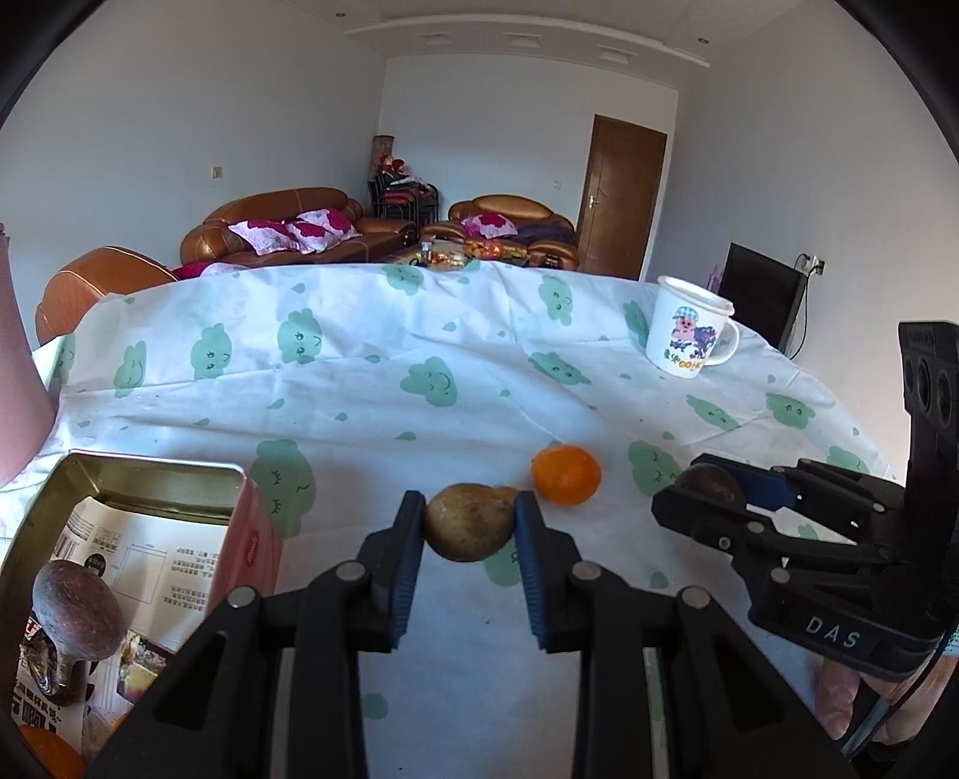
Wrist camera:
Would the round brown-green fruit near (471,520) lead if the round brown-green fruit near (471,520) and the orange near (567,474) got reeled in toward the camera together?
Yes.
Does the round brown-green fruit near (471,520) fail to be farther from the lens than the orange near (567,474)?
Yes.
If the dark fruit near (707,480) were nudged slightly to the left from the camera's view, would the dark fruit near (707,480) and the round brown-green fruit near (471,520) end up closer together or further apart?
Closer together.
